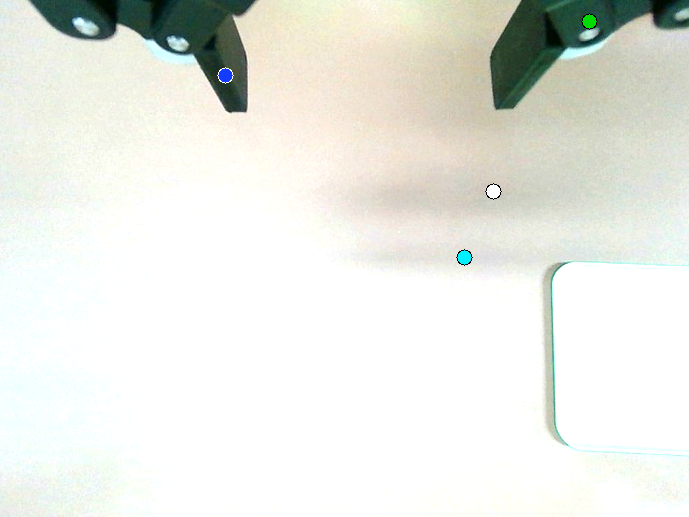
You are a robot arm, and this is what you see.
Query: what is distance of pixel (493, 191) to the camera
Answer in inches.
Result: 25.3 inches
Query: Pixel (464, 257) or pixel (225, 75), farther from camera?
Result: pixel (464, 257)
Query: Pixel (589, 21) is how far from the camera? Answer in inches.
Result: 3.9 inches
